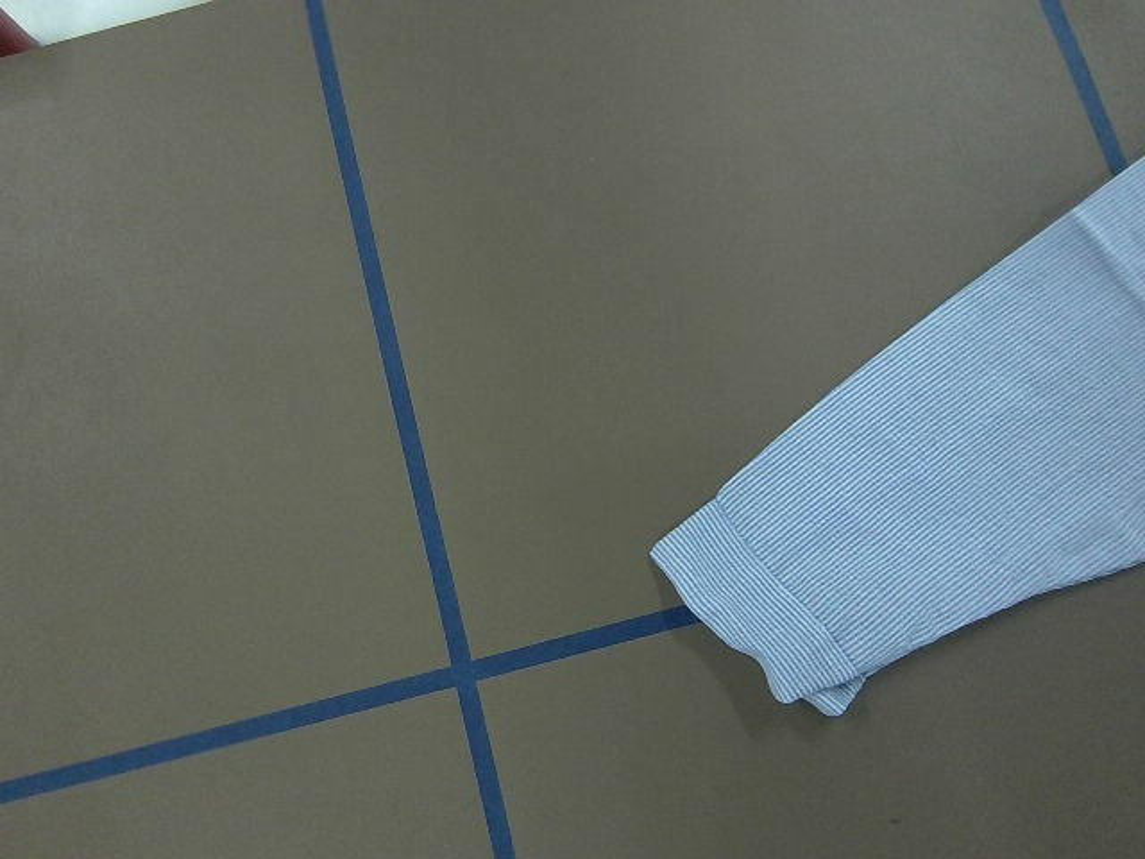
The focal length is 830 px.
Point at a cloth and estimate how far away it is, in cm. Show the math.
Position in the image: (963, 482)
Edges: (889, 347), (1063, 585)
Span in pixels = √((1063 - 889)² + (585 - 347)²) = 295 px
Physical span ≈ 14.3 cm
Depth = focal length · physical span / span in pixels = 830 · 14.3 / 295 = 40.2 cm
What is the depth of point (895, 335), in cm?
43.3
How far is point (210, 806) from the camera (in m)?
0.41
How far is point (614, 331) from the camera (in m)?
0.44
